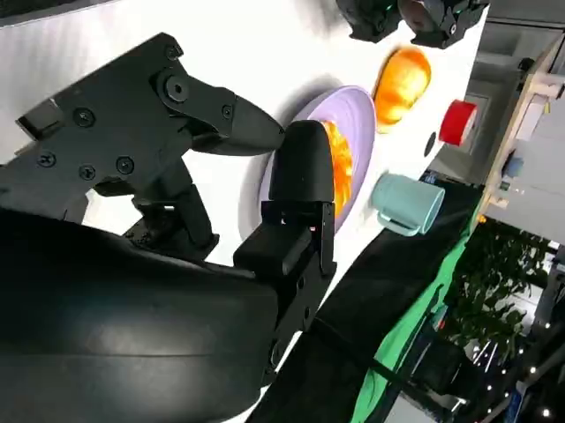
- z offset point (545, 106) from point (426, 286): 84 cm.
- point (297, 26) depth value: 26 cm.
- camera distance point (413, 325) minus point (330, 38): 70 cm.
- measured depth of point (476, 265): 385 cm.
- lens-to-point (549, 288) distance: 429 cm.
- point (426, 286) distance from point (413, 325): 14 cm.
